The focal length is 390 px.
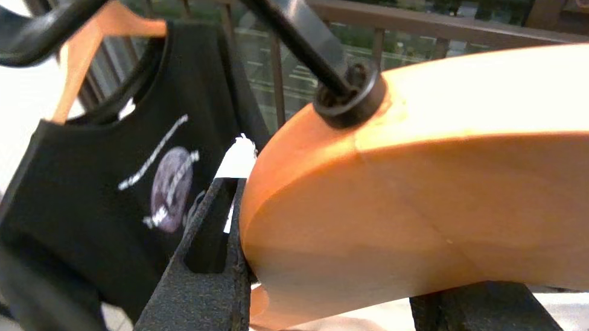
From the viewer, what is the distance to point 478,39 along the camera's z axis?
70.3 centimetres

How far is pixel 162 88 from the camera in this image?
50.5 centimetres

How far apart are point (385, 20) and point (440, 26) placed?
0.103m

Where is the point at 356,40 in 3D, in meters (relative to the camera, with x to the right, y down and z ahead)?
(0.136, -0.274, 0.857)

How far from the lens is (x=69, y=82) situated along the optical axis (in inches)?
15.08

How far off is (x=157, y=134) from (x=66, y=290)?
21.0 cm

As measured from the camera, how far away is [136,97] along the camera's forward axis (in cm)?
48.4

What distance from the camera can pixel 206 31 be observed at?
0.552 m

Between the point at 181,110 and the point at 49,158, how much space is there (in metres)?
0.183

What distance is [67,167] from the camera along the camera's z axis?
41.7cm

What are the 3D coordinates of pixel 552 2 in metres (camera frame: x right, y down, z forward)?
(0.441, -0.278, 0.664)

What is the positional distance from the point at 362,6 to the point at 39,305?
2.314 feet

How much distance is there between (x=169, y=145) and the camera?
0.527 metres

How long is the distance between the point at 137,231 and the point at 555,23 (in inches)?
30.09

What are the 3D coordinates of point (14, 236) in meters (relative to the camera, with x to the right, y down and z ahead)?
(-0.277, 0.071, 0.381)

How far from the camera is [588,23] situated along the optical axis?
664 mm

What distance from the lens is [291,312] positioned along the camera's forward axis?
4.24 inches
